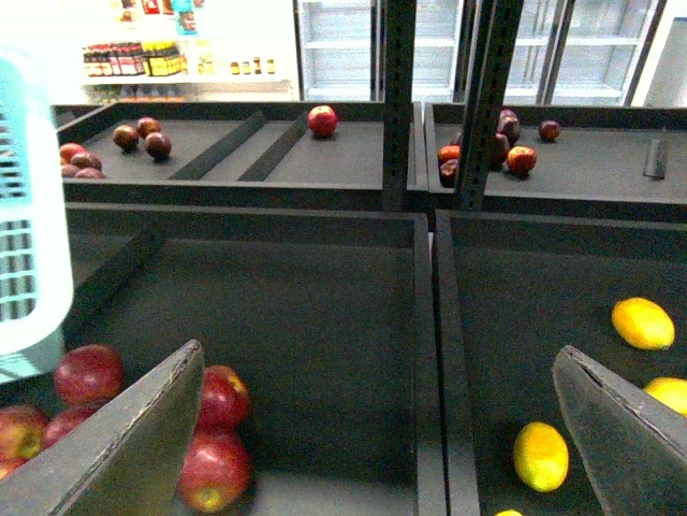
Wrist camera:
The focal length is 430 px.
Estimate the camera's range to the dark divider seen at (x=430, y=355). 0.562 meters
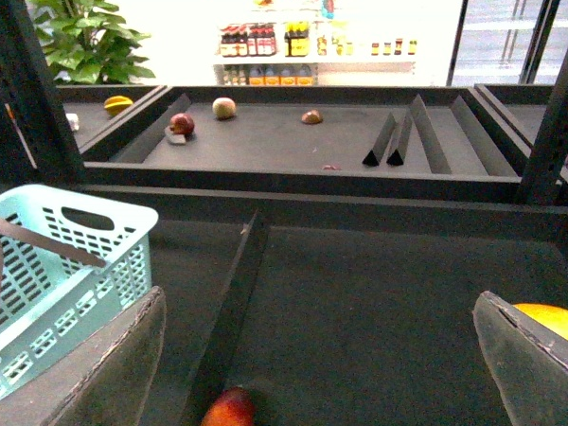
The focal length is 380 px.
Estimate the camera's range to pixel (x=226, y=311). 0.578 meters
